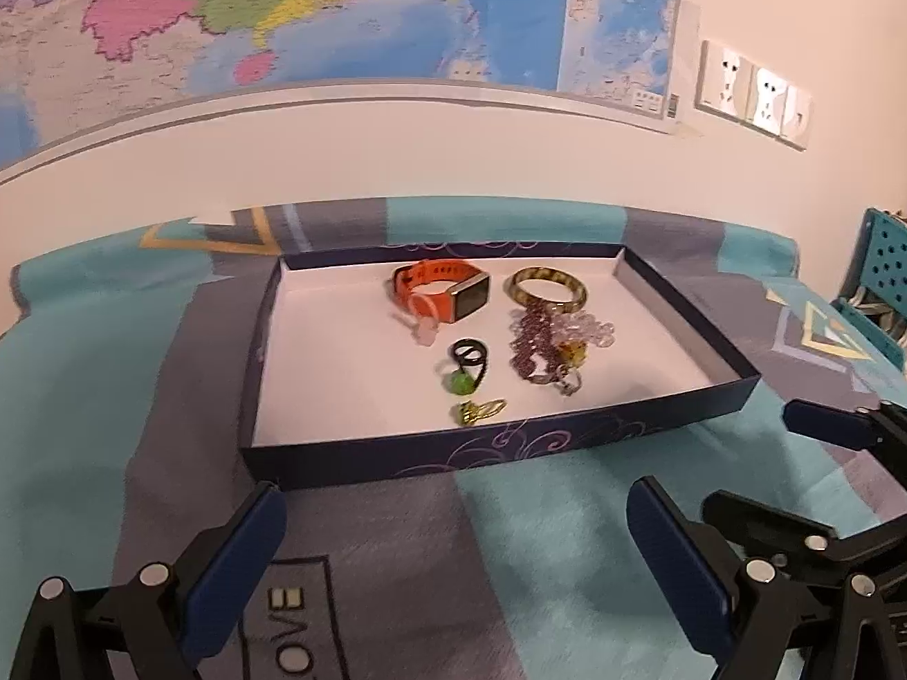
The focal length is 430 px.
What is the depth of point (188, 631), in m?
0.053
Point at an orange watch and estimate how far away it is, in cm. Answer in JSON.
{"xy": [458, 301], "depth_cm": 27.8}
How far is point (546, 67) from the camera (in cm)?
32.1
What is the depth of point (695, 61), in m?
0.325
